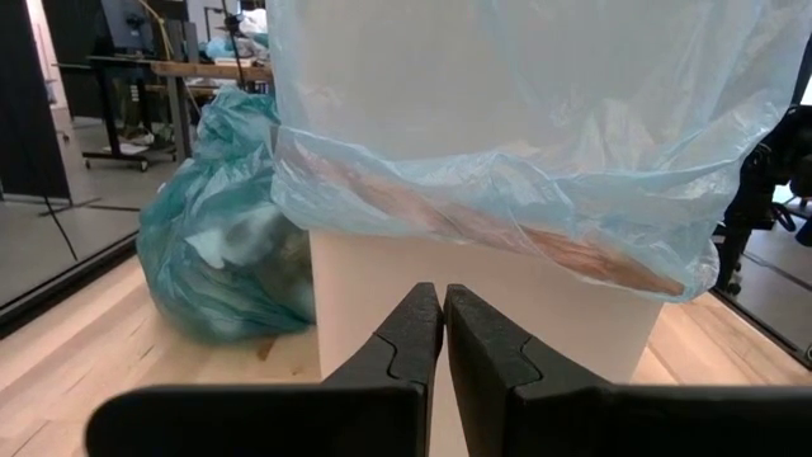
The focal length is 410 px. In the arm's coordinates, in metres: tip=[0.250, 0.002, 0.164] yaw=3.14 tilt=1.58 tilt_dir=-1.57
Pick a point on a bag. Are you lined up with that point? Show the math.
Bag: at (520, 144)
Spot straight below the gripper: below the image
Gap right in the image ≈ 0.033 m
Gap up in the image ≈ 0.070 m
Image right, in the arm's axes = (cos(yaw), sin(yaw)) = (cos(3.14), sin(3.14)) = (-1.000, 0.002)
Image up, in the arm's axes = (-sin(yaw), cos(yaw)) = (-0.002, -1.000)
Move = gap right × image right + gap up × image up = 0.033 × (-1.000, 0.002) + 0.070 × (-0.002, -1.000) = (-0.033, -0.070) m
Goal = tip + move = (0.250, 0.002) + (-0.033, -0.070) = (0.217, -0.068) m
Distance to move = √((-0.033)² + (-0.070)²) = 0.077 m
Lined up (within 0.02 m)? 0.077 ≥ 0.02, so no
